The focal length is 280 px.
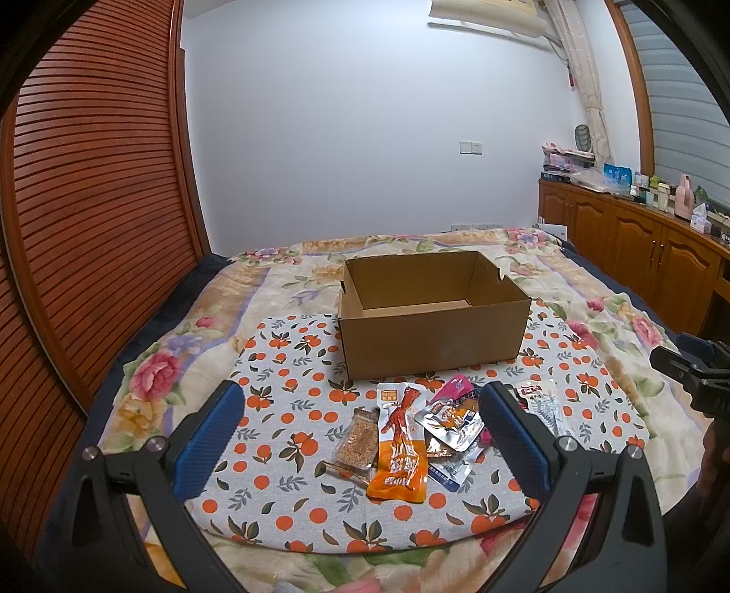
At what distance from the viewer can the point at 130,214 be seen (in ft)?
1.786

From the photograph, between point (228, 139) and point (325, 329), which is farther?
point (228, 139)

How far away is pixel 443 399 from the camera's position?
0.355 m

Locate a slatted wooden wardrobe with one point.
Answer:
[91,192]

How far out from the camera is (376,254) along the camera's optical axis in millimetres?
1043

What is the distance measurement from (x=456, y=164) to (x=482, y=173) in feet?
0.684

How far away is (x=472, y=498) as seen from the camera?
0.813ft

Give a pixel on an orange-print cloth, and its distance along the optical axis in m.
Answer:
(292, 374), 0.472 m

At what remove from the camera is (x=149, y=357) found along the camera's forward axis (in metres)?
0.436

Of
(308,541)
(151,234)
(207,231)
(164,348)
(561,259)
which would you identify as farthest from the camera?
(207,231)

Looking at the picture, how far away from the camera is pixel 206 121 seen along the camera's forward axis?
56.86 inches

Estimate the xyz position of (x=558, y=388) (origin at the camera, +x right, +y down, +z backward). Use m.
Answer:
(0.325, 0.142, -0.366)

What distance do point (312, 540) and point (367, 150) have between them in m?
1.907

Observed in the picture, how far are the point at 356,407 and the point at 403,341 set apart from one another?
0.121 metres

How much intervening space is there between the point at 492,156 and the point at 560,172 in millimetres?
520

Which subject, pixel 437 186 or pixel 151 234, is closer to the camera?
pixel 151 234

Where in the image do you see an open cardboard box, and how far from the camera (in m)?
[433,337], 0.407 m

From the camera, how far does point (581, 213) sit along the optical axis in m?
1.312

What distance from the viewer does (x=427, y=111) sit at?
1.517 m

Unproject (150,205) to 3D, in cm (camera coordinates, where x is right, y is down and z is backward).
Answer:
(-64.1, -29.3, -62.9)

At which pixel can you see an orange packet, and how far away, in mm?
(401, 451), 300 mm
